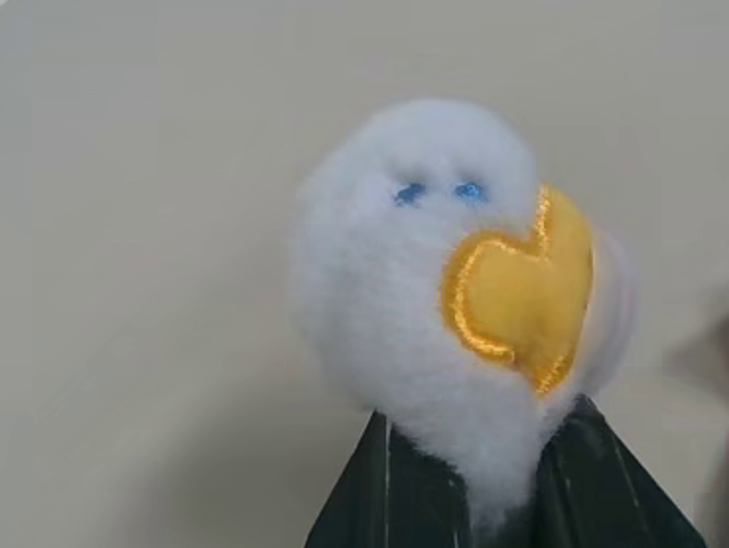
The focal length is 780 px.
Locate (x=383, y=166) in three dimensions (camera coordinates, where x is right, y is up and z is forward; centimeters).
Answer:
(0.2, 1.1, 8.5)

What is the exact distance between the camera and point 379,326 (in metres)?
0.08

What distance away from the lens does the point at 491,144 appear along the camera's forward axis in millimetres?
87

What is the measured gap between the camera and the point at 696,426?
146mm

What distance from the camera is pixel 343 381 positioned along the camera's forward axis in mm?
78

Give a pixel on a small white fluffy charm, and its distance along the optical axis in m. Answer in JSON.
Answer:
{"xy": [450, 290], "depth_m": 0.076}

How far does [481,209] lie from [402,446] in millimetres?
26

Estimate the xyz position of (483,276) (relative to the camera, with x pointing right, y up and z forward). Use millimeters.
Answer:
(12, 0, 77)

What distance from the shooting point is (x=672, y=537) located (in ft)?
0.21

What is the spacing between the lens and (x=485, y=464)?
7.1 centimetres

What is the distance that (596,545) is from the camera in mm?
63

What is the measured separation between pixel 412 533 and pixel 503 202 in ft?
0.12

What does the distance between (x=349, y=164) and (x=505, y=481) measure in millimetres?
38

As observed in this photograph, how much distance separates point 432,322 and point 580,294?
0.02 meters

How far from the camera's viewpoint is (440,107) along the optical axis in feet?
0.30
